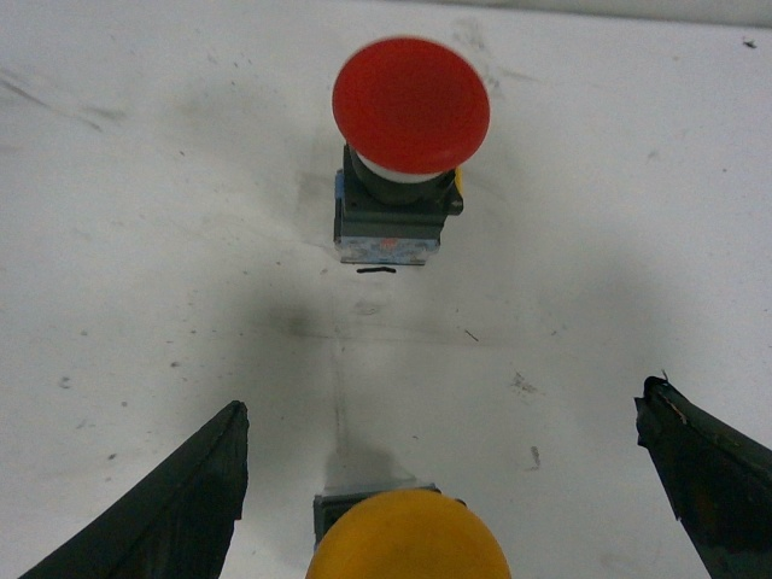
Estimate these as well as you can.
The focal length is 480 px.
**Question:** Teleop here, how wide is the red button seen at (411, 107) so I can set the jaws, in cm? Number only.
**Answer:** 3.7

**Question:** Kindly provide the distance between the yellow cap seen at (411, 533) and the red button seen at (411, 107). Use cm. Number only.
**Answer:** 9.2

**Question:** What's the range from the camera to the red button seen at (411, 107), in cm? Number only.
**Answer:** 11.4

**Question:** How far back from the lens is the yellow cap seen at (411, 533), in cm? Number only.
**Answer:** 8.7

